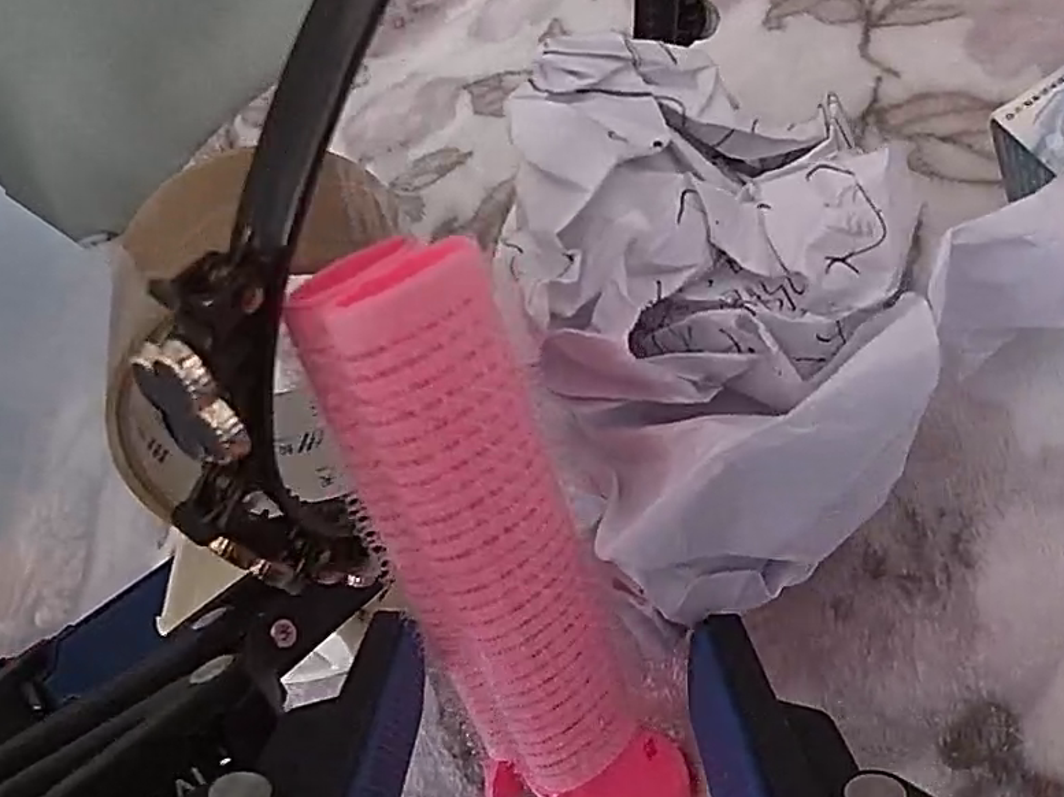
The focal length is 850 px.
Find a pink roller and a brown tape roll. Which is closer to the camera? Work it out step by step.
Pink roller: pixel (421, 389), depth ≈ 8.3 cm
Brown tape roll: pixel (185, 222), depth ≈ 17.0 cm
Comparison: 8.3 < 17.0
Answer: pink roller
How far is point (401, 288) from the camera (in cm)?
8.1
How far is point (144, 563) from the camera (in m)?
0.276
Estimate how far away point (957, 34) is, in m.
0.160
